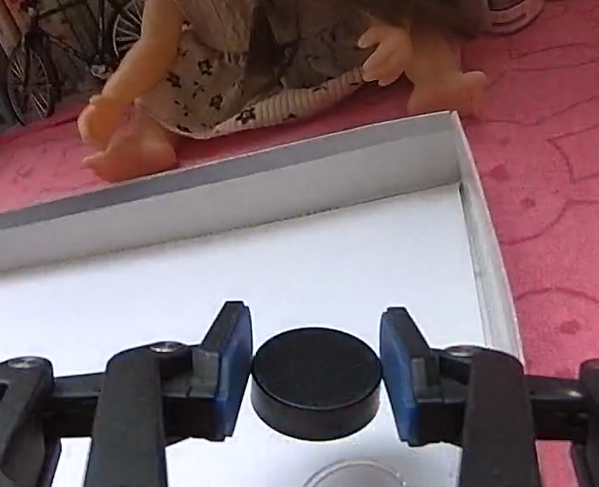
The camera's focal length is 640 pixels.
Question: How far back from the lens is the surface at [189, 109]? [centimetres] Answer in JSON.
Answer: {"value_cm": 34.8}

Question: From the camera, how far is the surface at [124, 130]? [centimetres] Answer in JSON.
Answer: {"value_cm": 33.0}

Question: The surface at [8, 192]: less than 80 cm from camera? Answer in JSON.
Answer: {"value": true}

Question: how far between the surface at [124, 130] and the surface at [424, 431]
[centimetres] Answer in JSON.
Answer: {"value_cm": 27.2}

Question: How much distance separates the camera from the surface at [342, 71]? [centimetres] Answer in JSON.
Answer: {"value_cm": 30.8}

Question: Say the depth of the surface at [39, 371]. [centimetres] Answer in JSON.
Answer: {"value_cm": 8.9}

